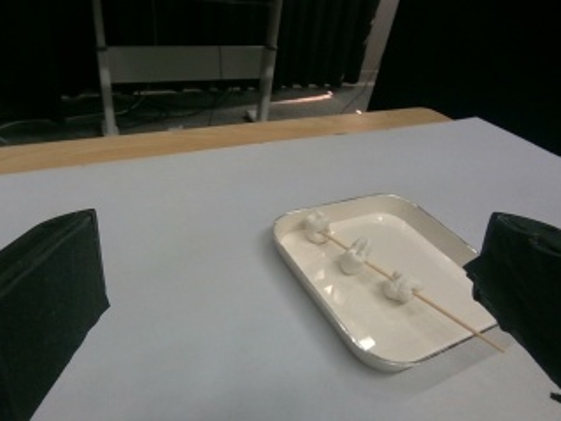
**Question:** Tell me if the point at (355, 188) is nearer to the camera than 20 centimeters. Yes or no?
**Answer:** no

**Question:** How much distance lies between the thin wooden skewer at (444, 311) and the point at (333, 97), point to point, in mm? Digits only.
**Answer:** 2282

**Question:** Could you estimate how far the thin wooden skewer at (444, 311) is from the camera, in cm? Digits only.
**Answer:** 26.2

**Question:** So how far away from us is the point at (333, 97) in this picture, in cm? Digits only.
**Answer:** 239.8

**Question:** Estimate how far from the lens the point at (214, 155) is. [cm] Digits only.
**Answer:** 41.9

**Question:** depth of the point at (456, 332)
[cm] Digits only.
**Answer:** 26.8

